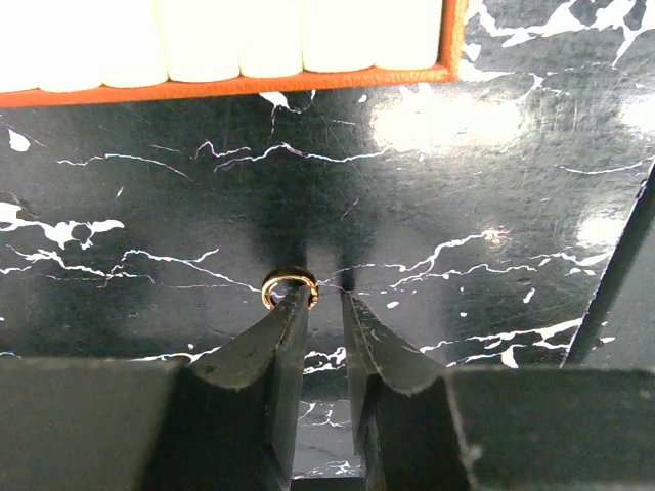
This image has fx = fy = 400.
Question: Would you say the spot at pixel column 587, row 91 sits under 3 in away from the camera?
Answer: no

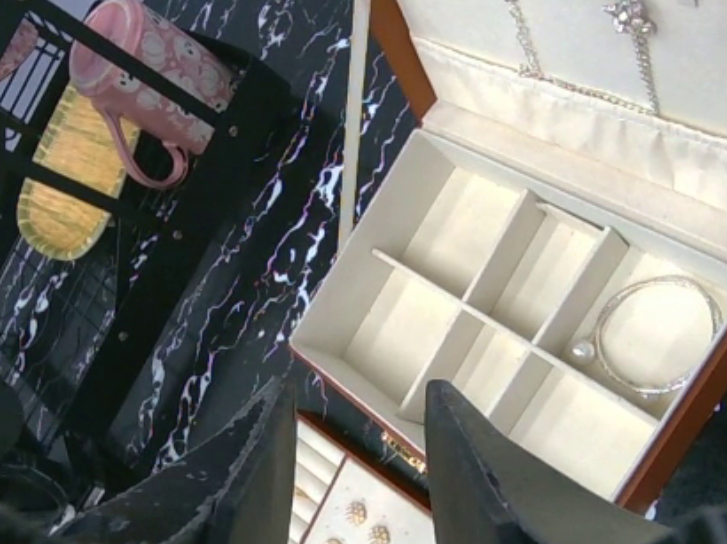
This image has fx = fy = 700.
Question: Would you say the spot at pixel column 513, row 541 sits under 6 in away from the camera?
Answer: yes

